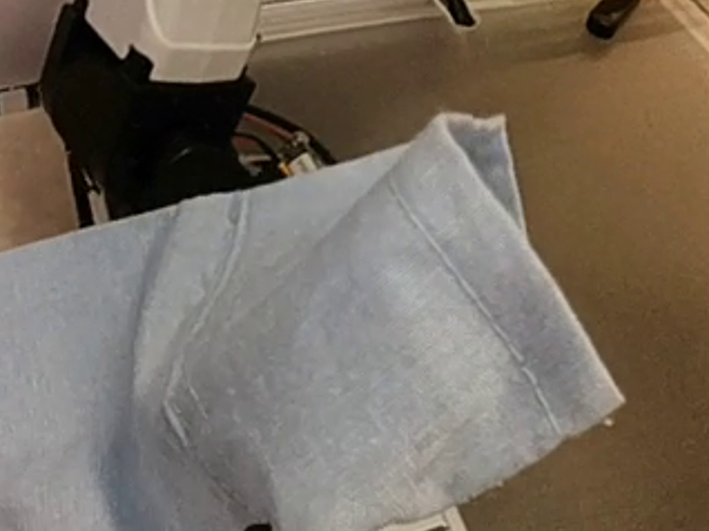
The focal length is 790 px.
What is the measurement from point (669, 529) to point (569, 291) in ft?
0.484

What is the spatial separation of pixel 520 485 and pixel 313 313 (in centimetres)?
30.9

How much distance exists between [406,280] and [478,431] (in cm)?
1.9

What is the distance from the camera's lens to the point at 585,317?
0.434 m

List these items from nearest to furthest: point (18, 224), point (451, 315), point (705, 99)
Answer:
point (451, 315)
point (18, 224)
point (705, 99)

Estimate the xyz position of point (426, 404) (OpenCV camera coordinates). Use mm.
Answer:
(8, 15, 86)

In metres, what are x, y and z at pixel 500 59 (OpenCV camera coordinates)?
(0.109, -0.149, 0.558)

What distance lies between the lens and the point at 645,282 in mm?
453

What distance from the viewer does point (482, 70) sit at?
1.794ft

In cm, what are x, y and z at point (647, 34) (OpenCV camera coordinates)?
(24.8, -18.5, 60.7)

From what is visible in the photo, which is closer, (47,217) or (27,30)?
(47,217)

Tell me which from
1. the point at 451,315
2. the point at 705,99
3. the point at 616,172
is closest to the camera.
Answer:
the point at 451,315

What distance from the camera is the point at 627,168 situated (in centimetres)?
50.8

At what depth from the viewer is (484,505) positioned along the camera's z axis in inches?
14.28

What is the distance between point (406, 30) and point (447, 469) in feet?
1.691

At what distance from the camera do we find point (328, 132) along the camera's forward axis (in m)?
0.490

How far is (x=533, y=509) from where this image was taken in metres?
0.364

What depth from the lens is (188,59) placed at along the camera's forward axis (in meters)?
0.287

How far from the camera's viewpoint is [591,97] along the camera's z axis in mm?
548

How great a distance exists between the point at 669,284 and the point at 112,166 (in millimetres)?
329

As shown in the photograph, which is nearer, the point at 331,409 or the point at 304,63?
the point at 331,409

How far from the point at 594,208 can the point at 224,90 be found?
0.273 meters
